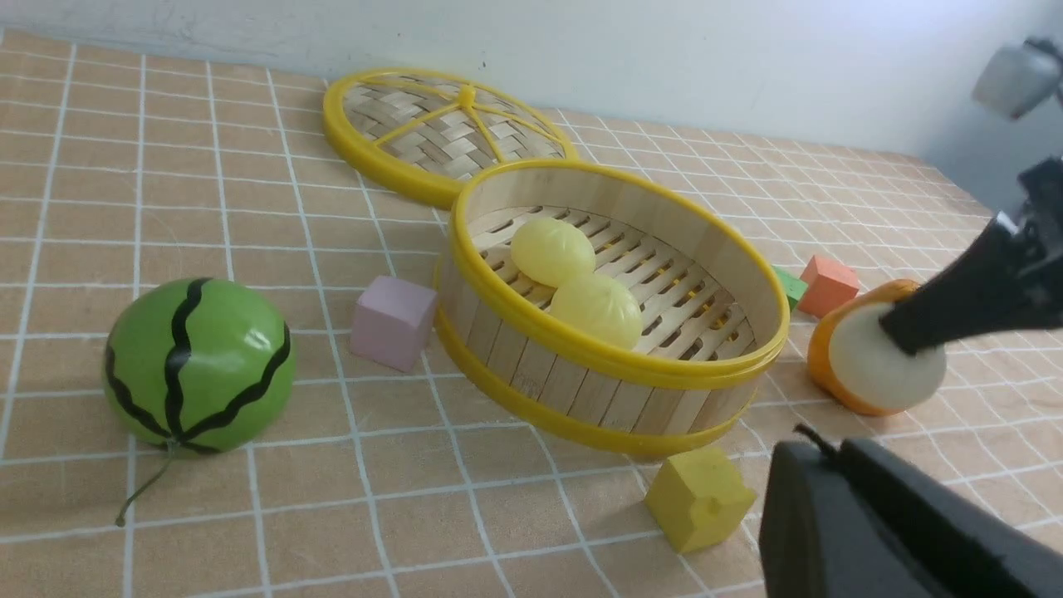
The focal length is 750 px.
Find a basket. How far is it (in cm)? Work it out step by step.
Pixel: (648, 401)
Edges: (449, 231), (756, 385)
Size in pixels = sqrt((756 - 449)^2 + (385 - 231)^2) = 343 px
Physical size: about 19.2 cm
Distance from the camera = focal length * physical size / size in pixels = 750 * 19.2 / 343 = 42.0 cm
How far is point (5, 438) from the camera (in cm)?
31.2
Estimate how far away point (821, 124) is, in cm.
93.2
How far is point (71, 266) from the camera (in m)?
0.404
